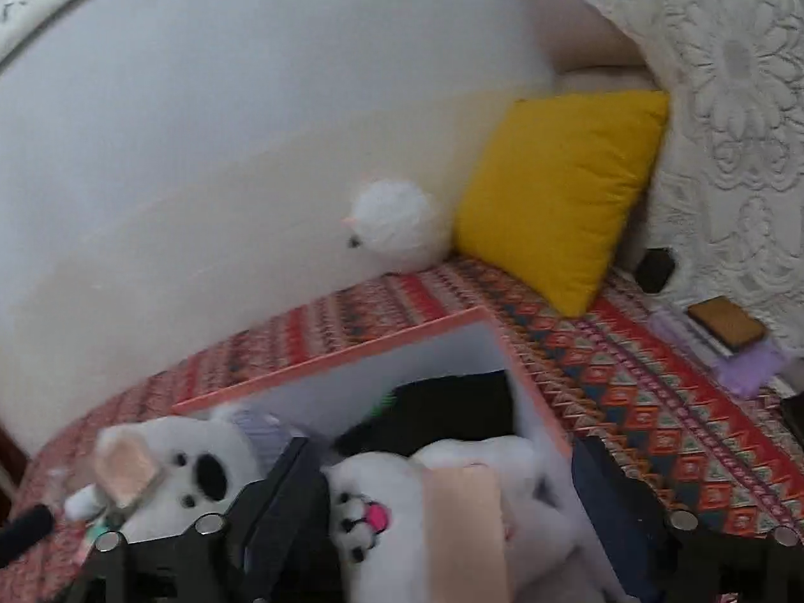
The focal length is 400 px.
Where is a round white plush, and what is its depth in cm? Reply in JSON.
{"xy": [397, 221], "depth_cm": 68.9}
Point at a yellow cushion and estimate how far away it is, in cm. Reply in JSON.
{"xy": [557, 181], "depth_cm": 56.8}
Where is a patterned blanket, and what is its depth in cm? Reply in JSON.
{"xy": [713, 454], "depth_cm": 31.3}
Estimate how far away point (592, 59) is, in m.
0.573
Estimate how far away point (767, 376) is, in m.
0.361
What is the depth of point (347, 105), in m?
0.619
